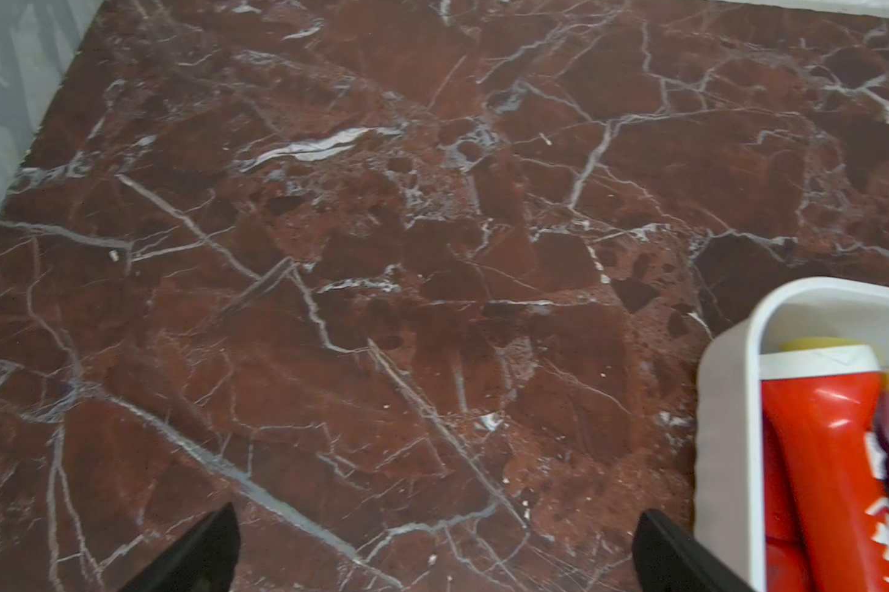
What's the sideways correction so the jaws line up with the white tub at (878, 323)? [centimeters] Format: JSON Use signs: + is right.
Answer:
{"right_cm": 24.8}
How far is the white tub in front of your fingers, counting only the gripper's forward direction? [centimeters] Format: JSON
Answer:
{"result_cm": 13.6}
